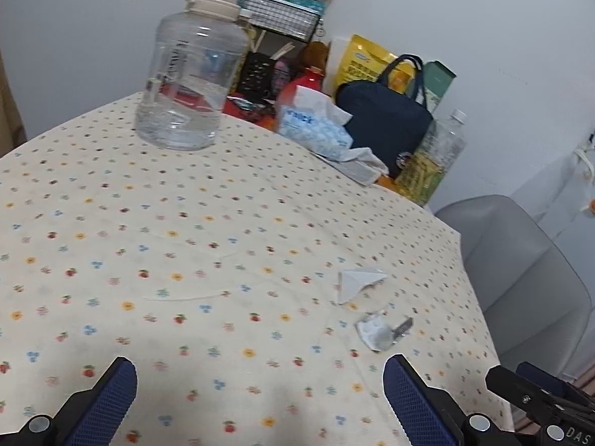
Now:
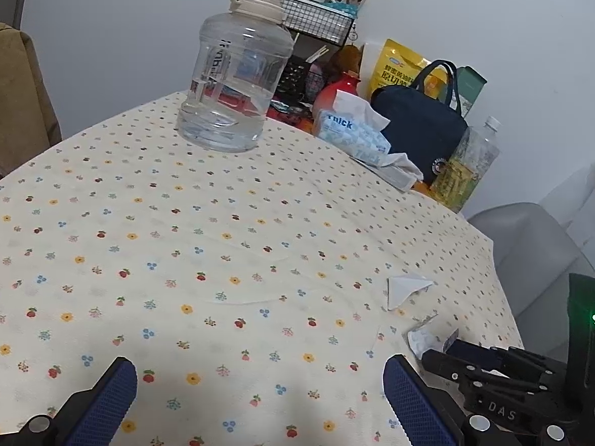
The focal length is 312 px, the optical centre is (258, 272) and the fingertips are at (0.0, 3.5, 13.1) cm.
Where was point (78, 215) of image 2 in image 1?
[32, 217]
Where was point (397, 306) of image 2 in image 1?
[348, 300]
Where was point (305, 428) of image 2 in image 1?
[253, 424]
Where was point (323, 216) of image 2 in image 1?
[275, 211]
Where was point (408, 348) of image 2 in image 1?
[361, 342]
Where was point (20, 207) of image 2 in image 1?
out of view
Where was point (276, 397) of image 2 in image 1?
[215, 393]
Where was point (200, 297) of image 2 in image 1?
[142, 294]
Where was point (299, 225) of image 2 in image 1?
[249, 221]
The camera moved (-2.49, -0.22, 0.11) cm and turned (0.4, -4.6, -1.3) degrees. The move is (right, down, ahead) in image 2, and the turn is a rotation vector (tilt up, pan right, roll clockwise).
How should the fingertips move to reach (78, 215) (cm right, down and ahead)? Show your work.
In image 1: (32, 217)
Lens distortion: too large to triangulate
Depth by eye: about 22.7 cm
Right of the camera: about -15.1 cm
Down from the camera: about -4.7 cm
From the fingertips = (right, down, depth) - fingertips = (-15.1, -4.7, 22.7) - (0.0, 3.5, 13.1) = (-15.1, -8.2, 9.6) cm
Between the fingers? no
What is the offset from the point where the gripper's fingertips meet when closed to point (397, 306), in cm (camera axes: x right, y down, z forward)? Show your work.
In image 1: (348, 300)
Lens distortion: too large to triangulate
Depth by eye: about 27.1 cm
Right of the camera: about 13.0 cm
Down from the camera: about 3.2 cm
From the fingertips = (right, down, depth) - fingertips = (13.0, 3.2, 27.1) - (0.0, 3.5, 13.1) = (13.0, -0.3, 14.0) cm
Between the fingers? no
